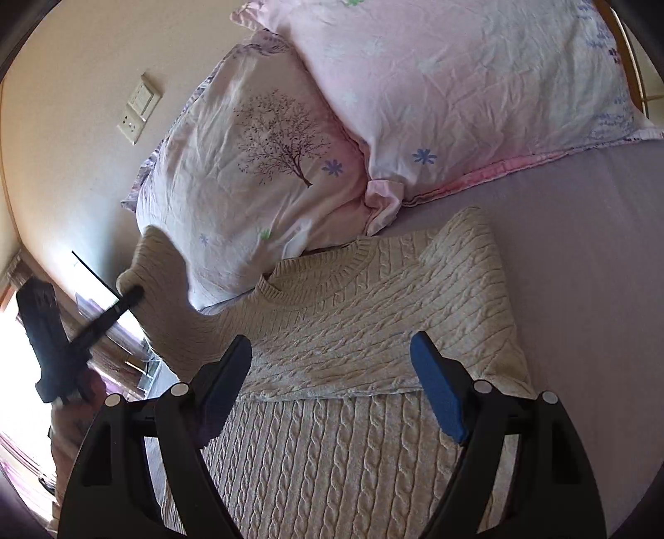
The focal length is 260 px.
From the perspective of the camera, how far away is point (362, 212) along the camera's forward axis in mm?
347

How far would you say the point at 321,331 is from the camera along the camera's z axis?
274 millimetres

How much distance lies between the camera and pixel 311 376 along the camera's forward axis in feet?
0.78

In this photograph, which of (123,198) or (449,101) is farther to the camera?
(123,198)

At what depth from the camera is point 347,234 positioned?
348 mm

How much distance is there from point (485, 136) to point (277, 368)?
35.1 centimetres

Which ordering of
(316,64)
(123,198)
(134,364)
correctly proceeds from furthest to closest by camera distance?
(134,364) → (123,198) → (316,64)

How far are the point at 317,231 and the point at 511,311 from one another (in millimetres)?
260

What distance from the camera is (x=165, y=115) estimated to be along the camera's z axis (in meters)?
0.39

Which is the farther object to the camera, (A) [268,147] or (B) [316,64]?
(A) [268,147]

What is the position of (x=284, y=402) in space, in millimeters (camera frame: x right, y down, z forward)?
(-48, 137, 239)

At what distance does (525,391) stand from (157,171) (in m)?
0.57

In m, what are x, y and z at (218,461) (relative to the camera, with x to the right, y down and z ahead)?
(-0.139, 0.235, 0.227)

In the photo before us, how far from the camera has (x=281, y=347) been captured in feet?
0.98

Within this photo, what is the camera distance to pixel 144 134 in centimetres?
41.4

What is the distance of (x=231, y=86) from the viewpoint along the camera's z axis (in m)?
0.27

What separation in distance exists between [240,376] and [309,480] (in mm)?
148
